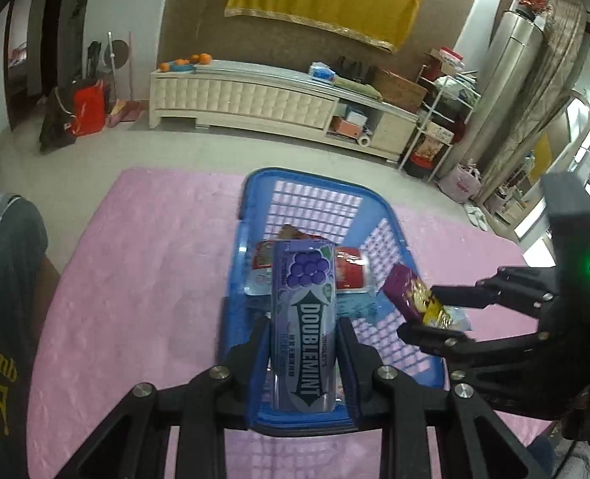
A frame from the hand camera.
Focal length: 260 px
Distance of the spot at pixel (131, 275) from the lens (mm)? approximately 290 mm
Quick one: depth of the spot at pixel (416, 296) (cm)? approximately 18.5 cm
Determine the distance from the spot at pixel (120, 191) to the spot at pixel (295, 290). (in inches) approximately 17.0 in
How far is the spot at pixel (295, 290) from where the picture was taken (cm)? approximately 10.3 cm
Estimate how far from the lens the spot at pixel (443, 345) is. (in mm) approximately 134 mm
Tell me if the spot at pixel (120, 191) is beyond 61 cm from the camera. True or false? false
